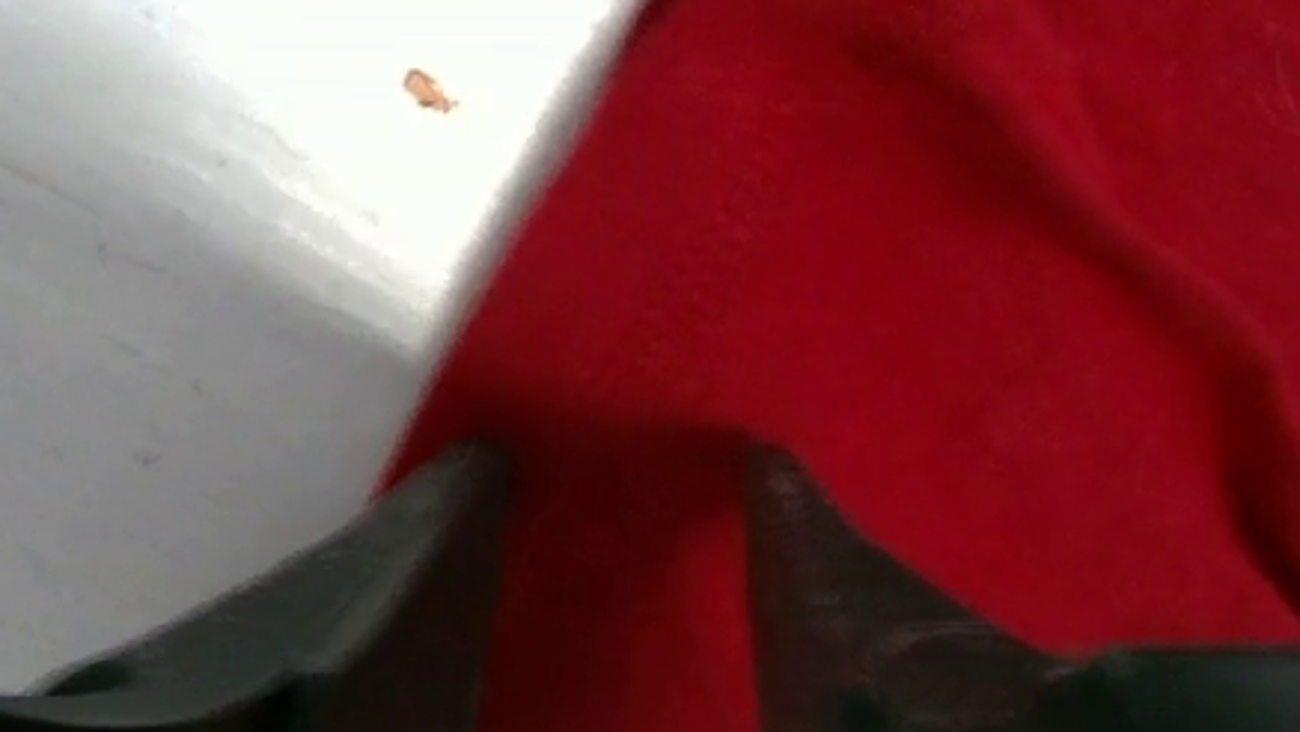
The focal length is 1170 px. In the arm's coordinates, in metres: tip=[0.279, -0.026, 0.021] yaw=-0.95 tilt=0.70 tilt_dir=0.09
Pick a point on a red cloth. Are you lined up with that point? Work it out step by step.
Red cloth: at (1108, 150)
Where the gripper would land, going straight down: (598, 450)
Gap right in the picture ≈ 0.080 m
Gap up in the picture ≈ 0.036 m
Picture right, in the arm's axes = (cos(yaw), sin(yaw)) = (cos(-0.95), sin(-0.95)) = (0.582, -0.813)
Picture up, in the arm's axes = (-sin(yaw), cos(yaw)) = (0.813, 0.582)
Move = gap right × picture right + gap up × picture up = 0.080 × (0.582, -0.813) + 0.036 × (0.813, 0.582) = (0.076, -0.044) m
New position = tip + move = (0.279, -0.026) + (0.076, -0.044) = (0.355, -0.070) m
Distance to move = √(0.076² + (-0.044)²) = 0.088 m
Lined up (within 0.02 m)? 0.088 ≥ 0.02, so no
